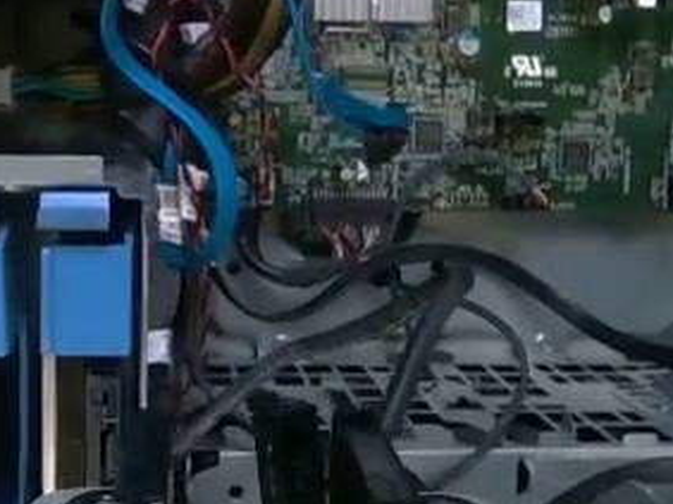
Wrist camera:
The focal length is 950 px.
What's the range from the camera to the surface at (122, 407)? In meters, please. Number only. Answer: 0.228
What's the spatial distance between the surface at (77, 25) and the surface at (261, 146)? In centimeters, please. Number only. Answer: 8.2
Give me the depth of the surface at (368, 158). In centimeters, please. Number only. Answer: 36.1
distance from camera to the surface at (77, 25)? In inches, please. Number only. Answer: 13.0
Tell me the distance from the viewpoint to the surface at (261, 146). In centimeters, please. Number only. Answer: 35.3
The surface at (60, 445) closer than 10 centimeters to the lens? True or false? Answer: False.
